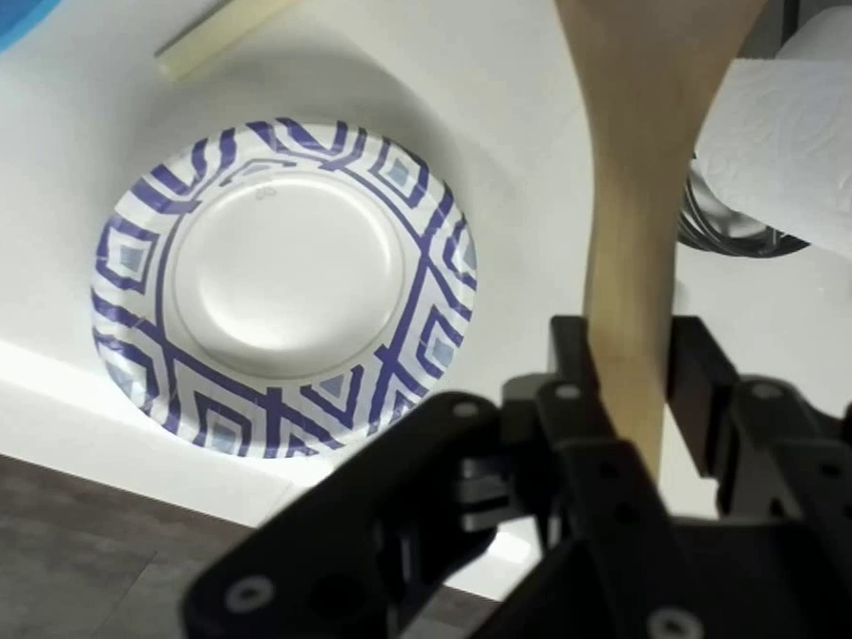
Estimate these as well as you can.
- Is a right pan the correct fix for the purple-patterned paper plate at (284, 410) being off-centre?
(A) yes (B) no
- (B) no
- Swinging the camera to the left, is the purple-patterned paper plate at (284, 410) lost from view earlier or later than the middle of the current shot?
(A) earlier (B) later
- (B) later
